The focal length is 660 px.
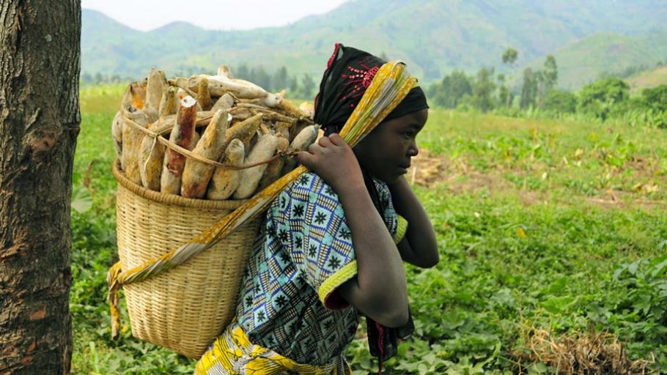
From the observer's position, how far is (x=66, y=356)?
2.20 m

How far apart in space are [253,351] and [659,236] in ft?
16.4

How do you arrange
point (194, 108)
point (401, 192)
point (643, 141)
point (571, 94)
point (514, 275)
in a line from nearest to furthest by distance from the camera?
1. point (194, 108)
2. point (401, 192)
3. point (514, 275)
4. point (643, 141)
5. point (571, 94)

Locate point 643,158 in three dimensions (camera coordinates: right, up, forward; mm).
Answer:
(4910, 459, 10539)

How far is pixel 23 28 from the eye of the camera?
1903mm

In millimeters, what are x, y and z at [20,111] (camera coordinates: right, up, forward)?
(-907, 220, 1929)

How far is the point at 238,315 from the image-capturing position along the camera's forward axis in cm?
212

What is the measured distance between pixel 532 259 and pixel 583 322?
159 centimetres

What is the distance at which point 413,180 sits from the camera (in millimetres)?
9047

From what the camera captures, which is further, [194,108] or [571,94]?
[571,94]

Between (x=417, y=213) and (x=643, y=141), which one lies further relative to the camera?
(x=643, y=141)

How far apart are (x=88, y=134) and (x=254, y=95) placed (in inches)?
436

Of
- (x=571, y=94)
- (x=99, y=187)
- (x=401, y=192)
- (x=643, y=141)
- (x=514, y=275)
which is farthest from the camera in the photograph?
(x=571, y=94)

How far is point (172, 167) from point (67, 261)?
561 mm

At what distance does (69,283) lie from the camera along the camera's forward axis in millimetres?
2164

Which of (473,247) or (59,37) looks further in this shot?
(473,247)

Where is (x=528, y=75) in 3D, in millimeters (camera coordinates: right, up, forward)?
(18256, 10446, 62125)

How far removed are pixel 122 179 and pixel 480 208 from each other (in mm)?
5599

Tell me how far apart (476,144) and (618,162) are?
8.56ft

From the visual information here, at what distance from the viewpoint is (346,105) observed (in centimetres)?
200

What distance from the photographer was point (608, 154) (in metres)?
10.5

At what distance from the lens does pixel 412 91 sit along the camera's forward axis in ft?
6.60

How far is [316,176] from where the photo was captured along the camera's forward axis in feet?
6.31
